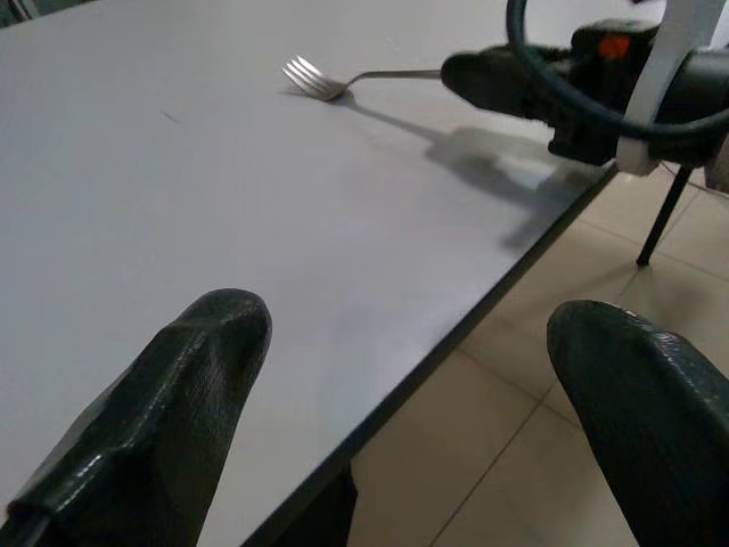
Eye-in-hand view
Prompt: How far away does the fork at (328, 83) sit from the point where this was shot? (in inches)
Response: 13.6 inches

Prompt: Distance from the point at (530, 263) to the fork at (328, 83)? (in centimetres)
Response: 21.5 centimetres

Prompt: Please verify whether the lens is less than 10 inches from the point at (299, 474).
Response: yes

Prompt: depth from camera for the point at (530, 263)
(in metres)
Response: 0.217 metres

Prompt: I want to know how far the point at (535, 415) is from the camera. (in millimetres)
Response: 844 millimetres

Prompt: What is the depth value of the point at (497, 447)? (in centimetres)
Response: 82.4 centimetres

